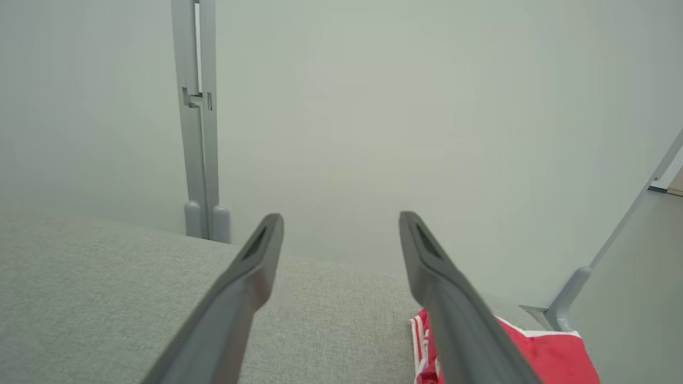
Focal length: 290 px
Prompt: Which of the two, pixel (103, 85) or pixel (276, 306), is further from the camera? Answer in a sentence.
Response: In terms of distance to the camera, between pixel (103, 85) and pixel (276, 306) the larger belongs to pixel (103, 85).

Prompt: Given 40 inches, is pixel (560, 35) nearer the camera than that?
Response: yes

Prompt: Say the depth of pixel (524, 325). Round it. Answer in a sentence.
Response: The depth at pixel (524, 325) is 14 inches.

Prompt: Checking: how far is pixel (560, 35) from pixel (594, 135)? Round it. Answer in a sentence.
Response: Pixel (560, 35) and pixel (594, 135) sit about 8 inches from each other.

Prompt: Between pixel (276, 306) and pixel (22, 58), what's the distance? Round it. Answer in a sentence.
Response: The distance from pixel (276, 306) to pixel (22, 58) is 30 inches.

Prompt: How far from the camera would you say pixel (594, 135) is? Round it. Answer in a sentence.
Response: Judging by eye, pixel (594, 135) is 23 inches from the camera.

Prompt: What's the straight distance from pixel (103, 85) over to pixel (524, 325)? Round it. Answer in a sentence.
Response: distance from pixel (103, 85) to pixel (524, 325) is roughly 33 inches

